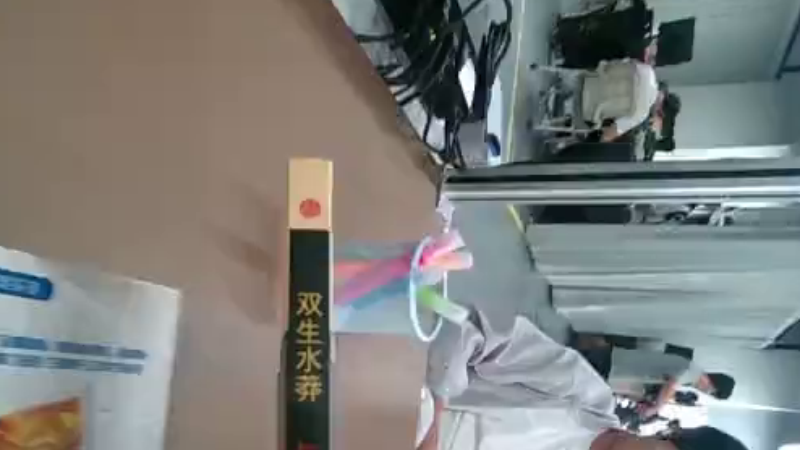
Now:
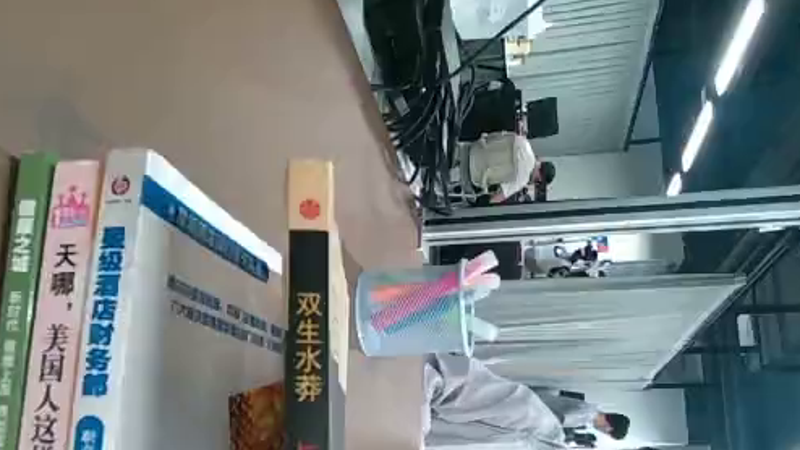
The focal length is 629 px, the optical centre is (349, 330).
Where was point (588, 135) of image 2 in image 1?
[730, 61]
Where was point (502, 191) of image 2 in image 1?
[616, 127]
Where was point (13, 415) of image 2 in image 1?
out of view
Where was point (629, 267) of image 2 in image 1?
[761, 215]
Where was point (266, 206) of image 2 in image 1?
[148, 194]
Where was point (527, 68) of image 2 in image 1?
out of view
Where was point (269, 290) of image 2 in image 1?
[57, 307]
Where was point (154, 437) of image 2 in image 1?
out of view
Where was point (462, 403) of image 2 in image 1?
[502, 364]
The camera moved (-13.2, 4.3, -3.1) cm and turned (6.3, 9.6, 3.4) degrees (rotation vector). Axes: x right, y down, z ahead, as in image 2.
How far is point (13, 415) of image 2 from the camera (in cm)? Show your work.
Match in image 1: out of view, so can't triangulate
Estimated depth ~ 17.8 cm
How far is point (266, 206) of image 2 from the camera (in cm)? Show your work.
Match in image 1: (148, 194)
Lens distortion: small
With the camera's turn undone = (148, 194) rotated by (-6.3, -9.6, -3.4) degrees = (22, 274)
Disparity in x = 22 - 266 = -244 px
Pixels from centre = 22 - 349 = -327 px
Depth = (focal length * move right - pixels from centre * move ahead) / disparity = (629 * (-13.2) - (-327) * (-3.1)) / (-244) = (-8302.8 - 1013.7) / (-244) = -9316.5 / (-244) = 38.2 cm
